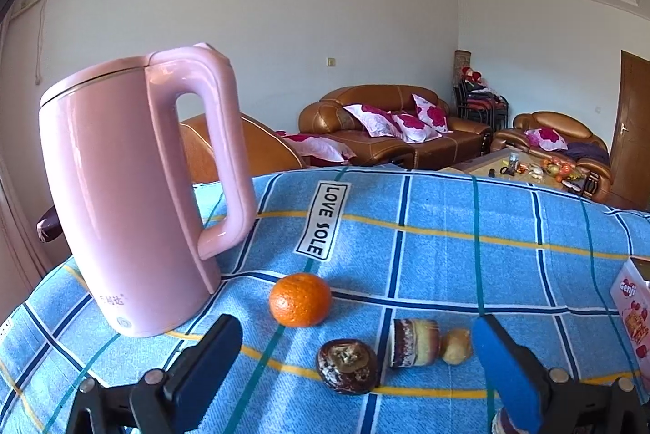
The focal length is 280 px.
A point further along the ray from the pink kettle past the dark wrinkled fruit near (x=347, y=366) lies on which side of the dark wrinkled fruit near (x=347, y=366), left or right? right
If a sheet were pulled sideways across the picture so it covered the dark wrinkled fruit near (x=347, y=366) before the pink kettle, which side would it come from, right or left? right
